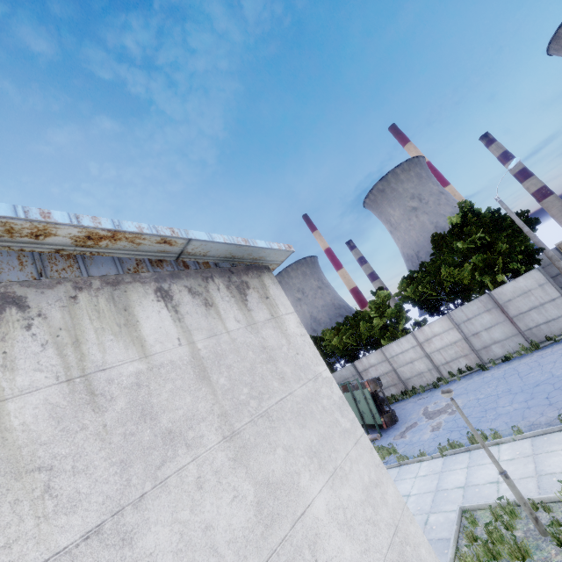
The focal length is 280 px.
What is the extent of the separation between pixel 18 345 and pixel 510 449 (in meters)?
13.1

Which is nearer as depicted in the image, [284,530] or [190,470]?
[190,470]

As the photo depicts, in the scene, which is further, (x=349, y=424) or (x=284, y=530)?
(x=349, y=424)

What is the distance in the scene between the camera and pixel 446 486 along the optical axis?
9281 mm

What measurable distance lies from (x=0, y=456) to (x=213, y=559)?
228 centimetres

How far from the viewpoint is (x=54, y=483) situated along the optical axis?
2.54m

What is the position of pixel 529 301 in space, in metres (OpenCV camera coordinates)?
(14.54, 1.21, 16.47)

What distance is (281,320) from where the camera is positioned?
5.82m

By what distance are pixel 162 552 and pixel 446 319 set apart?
20620 mm

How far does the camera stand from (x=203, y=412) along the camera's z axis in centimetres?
374

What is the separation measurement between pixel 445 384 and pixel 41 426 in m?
21.3

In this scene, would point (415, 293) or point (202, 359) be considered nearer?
point (202, 359)

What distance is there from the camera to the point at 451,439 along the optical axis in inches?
466

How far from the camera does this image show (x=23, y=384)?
2775 mm

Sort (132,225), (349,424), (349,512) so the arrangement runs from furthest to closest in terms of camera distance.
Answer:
(349,424) > (349,512) > (132,225)

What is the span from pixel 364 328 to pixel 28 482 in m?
23.7

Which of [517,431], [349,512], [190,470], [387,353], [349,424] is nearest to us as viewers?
[190,470]

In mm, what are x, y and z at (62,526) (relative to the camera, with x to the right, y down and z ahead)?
(-1882, 2117, 2424)

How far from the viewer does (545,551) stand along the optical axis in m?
5.83

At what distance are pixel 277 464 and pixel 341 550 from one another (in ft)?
4.67

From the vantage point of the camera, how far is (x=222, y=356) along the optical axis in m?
4.43

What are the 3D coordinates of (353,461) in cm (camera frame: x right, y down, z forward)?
(127, 316, 491)

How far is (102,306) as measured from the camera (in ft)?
12.1
